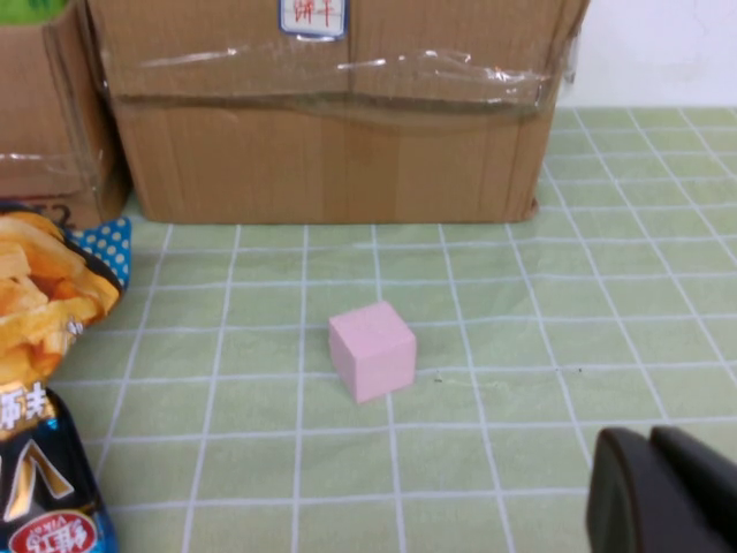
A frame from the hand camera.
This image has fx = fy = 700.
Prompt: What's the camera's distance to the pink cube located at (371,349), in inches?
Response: approximately 14.4 inches

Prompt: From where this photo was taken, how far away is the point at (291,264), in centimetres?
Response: approximately 47.7 centimetres

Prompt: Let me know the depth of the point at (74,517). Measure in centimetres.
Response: approximately 29.2 centimetres

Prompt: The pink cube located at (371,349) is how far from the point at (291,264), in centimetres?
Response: approximately 13.2 centimetres

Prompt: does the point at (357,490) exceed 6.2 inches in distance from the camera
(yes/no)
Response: yes

